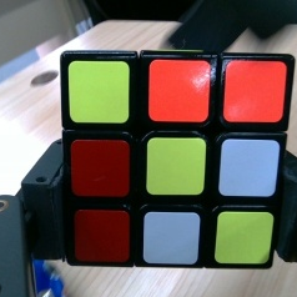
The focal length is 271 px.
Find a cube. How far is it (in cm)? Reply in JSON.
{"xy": [175, 156], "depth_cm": 7.7}
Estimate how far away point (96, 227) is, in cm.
8.1
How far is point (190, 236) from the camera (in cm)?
7.9
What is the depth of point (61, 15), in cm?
178.0
